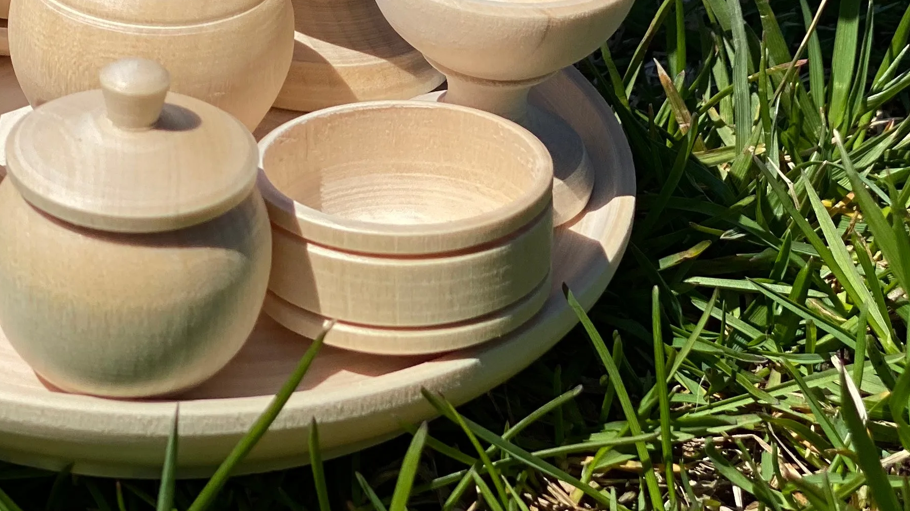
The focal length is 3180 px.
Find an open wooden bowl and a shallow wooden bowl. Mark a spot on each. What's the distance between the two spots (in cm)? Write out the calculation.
Open wooden bowl: at (405, 223), depth ≈ 54.9 cm
Shallow wooden bowl: at (409, 333), depth ≈ 53.3 cm
Gap across the image ≈ 1.6 cm
Depth gap = 54.9 - 53.3 = 1.6 cm
Straight-line distance = √(gap across the image² + depth gap²) = √(1.6² + 1.6²) = 2.3 cm
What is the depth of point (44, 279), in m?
0.51
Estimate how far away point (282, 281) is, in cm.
53.8
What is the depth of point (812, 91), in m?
0.63
